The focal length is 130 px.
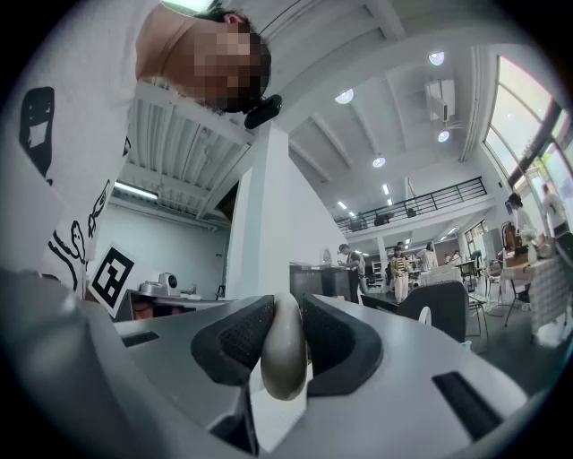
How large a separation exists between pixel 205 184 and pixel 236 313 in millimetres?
2955

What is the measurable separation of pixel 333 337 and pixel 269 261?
0.70 metres

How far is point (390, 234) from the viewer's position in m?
4.45

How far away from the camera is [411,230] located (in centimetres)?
400.6

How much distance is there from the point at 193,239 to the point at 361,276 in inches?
160.28

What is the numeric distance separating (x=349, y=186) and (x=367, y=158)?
4.755ft

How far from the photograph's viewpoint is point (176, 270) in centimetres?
273.3

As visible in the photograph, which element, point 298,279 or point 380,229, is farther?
point 380,229

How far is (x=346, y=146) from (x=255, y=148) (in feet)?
14.69

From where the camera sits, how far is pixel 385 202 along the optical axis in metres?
5.14

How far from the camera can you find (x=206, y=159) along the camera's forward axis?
1805 mm

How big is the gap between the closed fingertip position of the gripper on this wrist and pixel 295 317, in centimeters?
2.5

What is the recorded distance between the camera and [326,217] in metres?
3.38

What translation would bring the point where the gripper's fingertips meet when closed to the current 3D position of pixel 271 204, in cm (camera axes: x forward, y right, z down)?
(75.4, -9.3, -20.8)

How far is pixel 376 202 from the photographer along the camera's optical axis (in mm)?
5340

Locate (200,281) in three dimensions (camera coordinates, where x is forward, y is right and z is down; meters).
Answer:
(3.069, -2.259, 1.391)

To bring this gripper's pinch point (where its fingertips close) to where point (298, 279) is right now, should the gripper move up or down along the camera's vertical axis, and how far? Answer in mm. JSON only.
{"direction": "down", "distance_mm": 395}

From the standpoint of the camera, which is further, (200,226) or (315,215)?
(200,226)

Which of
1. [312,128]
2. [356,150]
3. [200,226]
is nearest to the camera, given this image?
[200,226]

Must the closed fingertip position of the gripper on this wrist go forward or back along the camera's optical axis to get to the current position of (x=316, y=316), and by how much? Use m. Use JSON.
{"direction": "back", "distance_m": 0.024}

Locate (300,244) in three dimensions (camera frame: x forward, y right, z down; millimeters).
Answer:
(2326, 228, 268)

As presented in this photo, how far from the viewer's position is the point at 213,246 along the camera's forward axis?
11.655 ft

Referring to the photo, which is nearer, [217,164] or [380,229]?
[217,164]

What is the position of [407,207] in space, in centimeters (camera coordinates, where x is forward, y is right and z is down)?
(429.9, 478.9, -84.7)

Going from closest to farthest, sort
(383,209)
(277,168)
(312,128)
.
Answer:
(277,168), (312,128), (383,209)

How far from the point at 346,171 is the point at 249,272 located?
20.752ft

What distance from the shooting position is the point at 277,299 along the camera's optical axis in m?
0.11
